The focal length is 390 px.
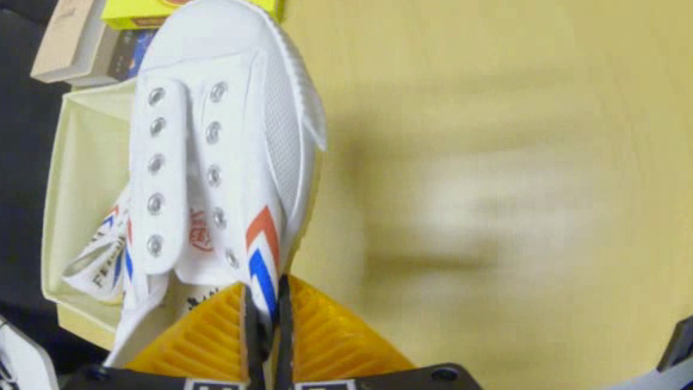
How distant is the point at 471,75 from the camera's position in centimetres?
35.8

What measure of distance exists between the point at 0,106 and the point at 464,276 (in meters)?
1.11

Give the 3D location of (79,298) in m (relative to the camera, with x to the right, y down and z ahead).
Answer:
(-0.288, 0.157, 0.347)

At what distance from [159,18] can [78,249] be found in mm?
363

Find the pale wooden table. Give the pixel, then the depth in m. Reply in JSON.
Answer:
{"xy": [519, 128], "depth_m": 0.338}

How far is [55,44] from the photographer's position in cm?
45.4

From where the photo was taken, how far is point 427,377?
0.265ft

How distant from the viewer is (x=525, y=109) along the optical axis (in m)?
0.34

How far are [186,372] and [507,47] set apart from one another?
403 millimetres

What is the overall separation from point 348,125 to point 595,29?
30.6 centimetres

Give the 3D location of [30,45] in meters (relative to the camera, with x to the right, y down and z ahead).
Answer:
(-0.855, -0.420, 0.703)

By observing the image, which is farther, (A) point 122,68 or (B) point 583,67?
(A) point 122,68

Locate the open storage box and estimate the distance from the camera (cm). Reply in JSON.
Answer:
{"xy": [79, 175], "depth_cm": 37.3}

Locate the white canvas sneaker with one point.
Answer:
(221, 152)

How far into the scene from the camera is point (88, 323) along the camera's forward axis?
0.54m

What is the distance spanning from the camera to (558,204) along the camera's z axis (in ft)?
1.04

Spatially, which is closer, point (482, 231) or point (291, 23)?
point (482, 231)

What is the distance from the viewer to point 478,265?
335mm

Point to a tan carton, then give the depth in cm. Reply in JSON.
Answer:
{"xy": [80, 16], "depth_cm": 43.7}

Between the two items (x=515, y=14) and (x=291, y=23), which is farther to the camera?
(x=291, y=23)

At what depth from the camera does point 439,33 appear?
1.228 ft
